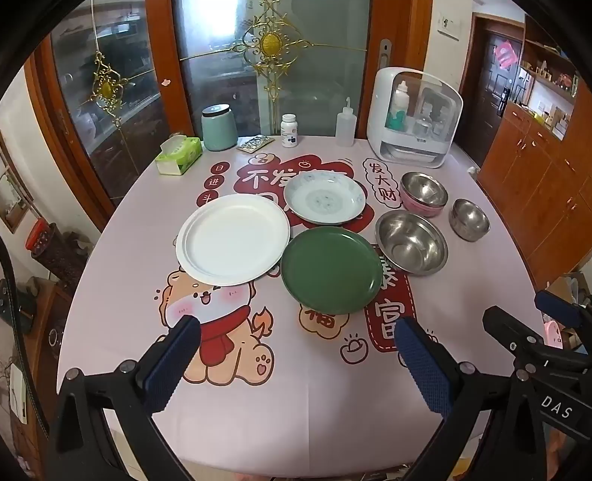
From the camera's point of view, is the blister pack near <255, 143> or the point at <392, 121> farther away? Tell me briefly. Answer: The farther one is the blister pack near <255, 143>.
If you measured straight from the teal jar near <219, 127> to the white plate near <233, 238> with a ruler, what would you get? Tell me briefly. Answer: Estimated: 39.8 cm.
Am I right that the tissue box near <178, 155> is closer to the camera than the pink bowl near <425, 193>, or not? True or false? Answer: False.
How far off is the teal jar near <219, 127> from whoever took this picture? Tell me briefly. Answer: It's about 62.1 cm away.
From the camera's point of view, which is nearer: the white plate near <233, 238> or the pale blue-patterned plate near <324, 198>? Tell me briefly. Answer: It's the white plate.
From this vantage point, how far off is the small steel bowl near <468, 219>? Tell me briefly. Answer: Somewhere near 45.5 cm.
